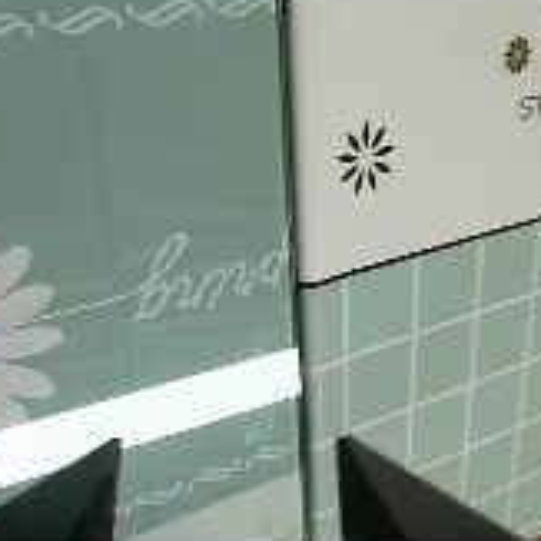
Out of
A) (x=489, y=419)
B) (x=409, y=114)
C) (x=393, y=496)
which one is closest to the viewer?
(x=393, y=496)

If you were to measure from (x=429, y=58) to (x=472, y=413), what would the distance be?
0.251 metres

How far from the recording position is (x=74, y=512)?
14.7 centimetres

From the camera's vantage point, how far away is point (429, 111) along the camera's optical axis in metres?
0.427

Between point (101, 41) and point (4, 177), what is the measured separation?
0.068 m

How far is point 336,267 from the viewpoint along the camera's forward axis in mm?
423

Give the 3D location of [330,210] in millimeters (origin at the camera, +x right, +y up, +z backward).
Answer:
(31, 32, -409)

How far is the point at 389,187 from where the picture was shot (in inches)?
16.83

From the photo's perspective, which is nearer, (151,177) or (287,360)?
(151,177)

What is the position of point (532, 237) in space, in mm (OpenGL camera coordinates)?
(171, 21, -513)

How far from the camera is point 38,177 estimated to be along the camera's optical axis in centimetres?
31.5

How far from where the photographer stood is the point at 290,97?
0.374 m

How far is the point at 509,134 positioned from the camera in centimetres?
47.0

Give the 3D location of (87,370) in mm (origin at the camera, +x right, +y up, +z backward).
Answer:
(-86, -47, -354)

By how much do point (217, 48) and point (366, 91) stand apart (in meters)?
0.090

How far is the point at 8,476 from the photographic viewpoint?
345 mm

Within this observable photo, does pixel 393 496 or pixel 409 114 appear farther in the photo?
pixel 409 114

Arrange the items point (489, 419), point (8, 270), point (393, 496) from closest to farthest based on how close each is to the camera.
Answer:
point (393, 496), point (8, 270), point (489, 419)

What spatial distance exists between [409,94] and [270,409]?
0.613 ft

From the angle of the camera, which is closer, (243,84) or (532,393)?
(243,84)

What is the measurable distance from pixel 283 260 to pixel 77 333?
0.116 metres

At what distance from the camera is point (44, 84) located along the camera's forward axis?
0.306 m

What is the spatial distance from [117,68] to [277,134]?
0.089m
